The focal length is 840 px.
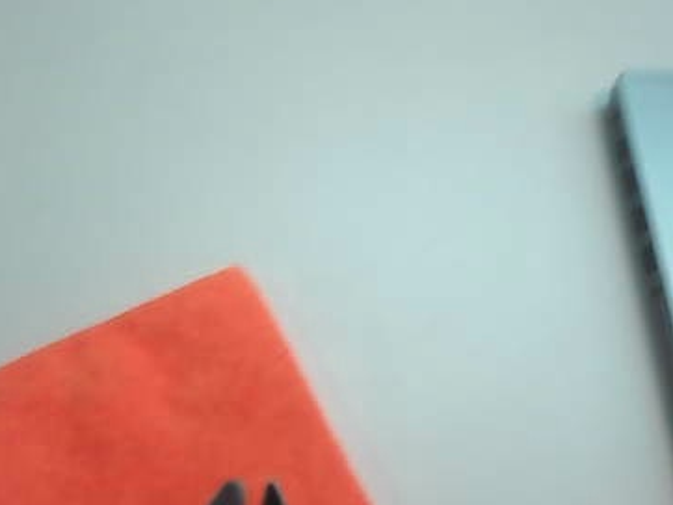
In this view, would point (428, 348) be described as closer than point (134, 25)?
Yes

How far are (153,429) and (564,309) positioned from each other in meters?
0.183

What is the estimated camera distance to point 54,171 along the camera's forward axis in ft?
1.359

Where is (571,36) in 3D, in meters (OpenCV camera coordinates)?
(0.133, -0.122, 0.469)

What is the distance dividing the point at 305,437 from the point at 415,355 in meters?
0.064

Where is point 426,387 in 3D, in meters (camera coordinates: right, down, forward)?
(0.038, 0.056, 0.360)

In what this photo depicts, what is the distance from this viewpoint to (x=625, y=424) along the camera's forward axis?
0.353m

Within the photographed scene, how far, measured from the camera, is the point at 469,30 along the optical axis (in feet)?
1.544

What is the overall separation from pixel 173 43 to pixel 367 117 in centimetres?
11.9

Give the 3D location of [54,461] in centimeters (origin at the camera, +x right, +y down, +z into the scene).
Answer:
(-10.6, 7.8, 32.7)

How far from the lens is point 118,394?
340 millimetres

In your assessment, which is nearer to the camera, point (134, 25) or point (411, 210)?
point (411, 210)

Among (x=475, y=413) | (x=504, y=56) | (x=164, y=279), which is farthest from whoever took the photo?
(x=504, y=56)

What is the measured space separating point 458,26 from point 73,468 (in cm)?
30.5

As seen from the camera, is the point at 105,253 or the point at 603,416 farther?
the point at 105,253

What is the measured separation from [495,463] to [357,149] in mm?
166

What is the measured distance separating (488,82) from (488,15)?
0.172 ft

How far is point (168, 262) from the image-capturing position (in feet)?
1.274

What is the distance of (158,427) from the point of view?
33.5cm

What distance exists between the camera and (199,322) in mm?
354

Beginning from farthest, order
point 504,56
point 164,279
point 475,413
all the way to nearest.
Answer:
point 504,56 > point 164,279 > point 475,413

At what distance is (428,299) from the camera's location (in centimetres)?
38.1

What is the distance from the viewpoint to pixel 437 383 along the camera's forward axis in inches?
14.22
